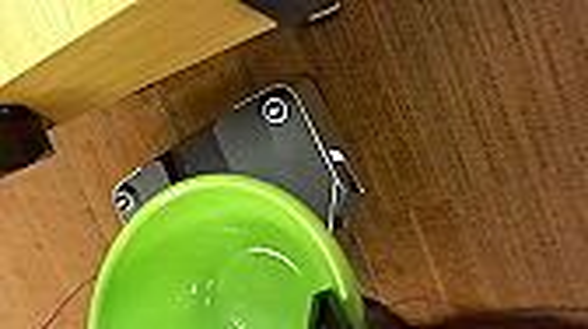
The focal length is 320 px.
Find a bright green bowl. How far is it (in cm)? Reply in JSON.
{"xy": [222, 257], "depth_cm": 17.8}
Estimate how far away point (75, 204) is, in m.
1.39
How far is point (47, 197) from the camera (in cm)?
144.2
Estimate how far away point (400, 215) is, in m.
0.93
